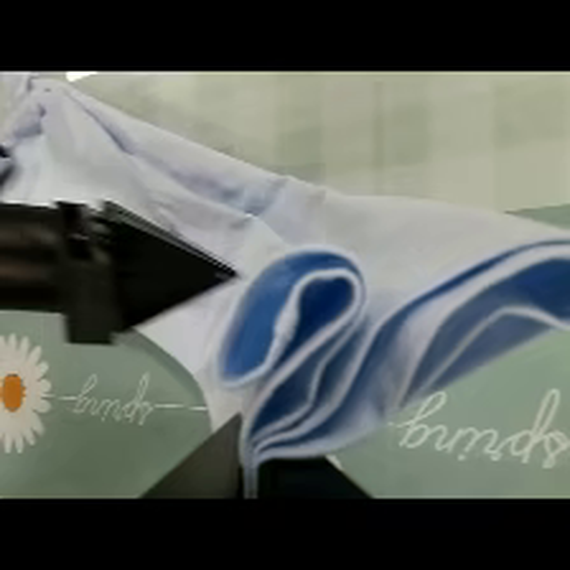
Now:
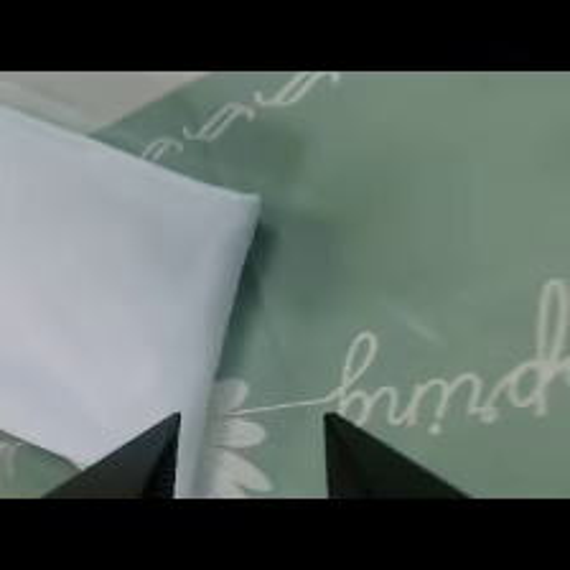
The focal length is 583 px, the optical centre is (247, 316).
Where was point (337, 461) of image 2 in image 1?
on the gripper
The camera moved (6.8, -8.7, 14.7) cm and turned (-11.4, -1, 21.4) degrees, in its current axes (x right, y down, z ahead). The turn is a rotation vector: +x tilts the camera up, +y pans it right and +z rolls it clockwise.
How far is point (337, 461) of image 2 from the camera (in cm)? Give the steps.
In image 1: it moves with the camera, so can't triangulate
Depth ≈ 17.7 cm
